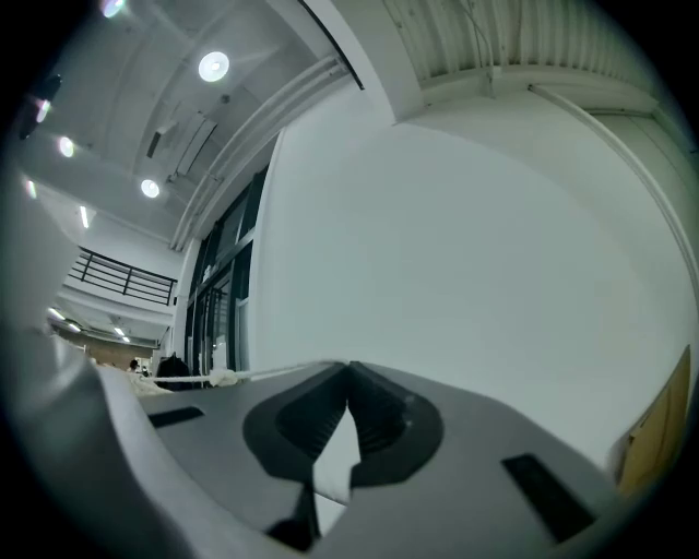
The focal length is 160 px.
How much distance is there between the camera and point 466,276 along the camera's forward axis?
1.334 feet

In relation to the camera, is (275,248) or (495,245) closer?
(495,245)

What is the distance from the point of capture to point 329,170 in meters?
0.875

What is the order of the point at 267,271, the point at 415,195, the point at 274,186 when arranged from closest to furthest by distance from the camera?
1. the point at 415,195
2. the point at 267,271
3. the point at 274,186

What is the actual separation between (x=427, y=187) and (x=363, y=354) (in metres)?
0.643

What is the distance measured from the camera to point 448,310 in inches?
16.13

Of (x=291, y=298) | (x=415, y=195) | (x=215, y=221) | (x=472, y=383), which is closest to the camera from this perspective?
(x=472, y=383)

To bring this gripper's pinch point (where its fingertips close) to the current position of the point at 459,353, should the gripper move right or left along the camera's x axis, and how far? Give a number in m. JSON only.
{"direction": "right", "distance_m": 0.287}

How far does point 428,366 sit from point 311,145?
1.685 meters

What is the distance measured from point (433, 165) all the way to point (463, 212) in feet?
0.888

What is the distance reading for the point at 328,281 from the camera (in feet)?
2.106

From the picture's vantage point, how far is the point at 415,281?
478 mm

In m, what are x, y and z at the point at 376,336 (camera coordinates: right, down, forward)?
(0.075, 0.172, 0.492)

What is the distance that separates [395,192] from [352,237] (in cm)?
25.7

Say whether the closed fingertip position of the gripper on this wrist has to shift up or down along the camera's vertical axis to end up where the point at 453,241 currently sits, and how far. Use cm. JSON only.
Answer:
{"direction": "up", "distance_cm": 17.6}

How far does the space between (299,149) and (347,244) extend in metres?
1.344

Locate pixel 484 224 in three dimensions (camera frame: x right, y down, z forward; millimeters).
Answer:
(407, -177, 409)

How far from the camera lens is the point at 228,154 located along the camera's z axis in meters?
2.270

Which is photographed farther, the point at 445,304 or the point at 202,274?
the point at 202,274

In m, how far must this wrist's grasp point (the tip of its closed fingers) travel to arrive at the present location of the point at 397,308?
0.405

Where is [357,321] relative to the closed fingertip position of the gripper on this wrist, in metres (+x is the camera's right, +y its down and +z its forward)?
(0.025, 0.081, 0.431)

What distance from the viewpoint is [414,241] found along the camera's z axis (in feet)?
1.680

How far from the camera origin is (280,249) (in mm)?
871

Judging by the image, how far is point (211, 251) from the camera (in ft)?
10.022

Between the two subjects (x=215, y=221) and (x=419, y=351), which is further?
(x=215, y=221)

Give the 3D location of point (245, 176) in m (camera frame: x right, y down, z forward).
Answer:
(-2.172, -2.143, 2.630)

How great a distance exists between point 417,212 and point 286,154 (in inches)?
64.85
